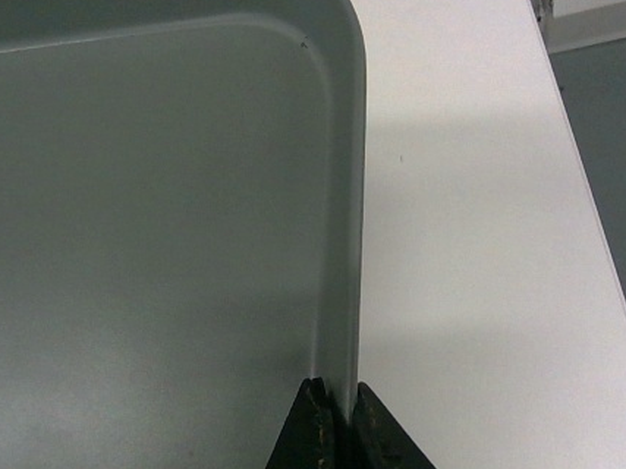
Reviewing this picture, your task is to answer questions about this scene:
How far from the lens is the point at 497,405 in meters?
0.194

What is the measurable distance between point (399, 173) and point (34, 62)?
0.454 ft

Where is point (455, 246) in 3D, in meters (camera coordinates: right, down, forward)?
(0.052, 0.005, 0.219)

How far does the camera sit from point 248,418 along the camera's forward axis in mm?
104

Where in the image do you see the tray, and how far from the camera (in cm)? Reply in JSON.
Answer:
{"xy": [60, 276], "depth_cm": 12.0}

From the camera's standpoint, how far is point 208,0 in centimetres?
13.8

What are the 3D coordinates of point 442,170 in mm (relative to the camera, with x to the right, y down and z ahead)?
(49, -24, 232)

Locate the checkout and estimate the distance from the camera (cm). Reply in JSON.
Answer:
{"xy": [469, 201], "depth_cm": 22.5}

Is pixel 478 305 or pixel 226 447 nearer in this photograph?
pixel 226 447

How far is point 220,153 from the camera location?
0.127 meters

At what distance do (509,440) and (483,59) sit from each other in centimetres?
15.0

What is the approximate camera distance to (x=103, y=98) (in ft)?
0.453

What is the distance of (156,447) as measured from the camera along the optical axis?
103 millimetres

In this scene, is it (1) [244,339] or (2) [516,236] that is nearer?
(1) [244,339]

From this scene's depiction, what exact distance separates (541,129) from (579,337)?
8.1 cm

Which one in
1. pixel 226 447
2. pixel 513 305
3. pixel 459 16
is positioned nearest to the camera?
pixel 226 447

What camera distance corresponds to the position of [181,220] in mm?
121

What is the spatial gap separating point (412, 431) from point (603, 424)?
58 mm

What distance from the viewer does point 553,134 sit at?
22.9 cm
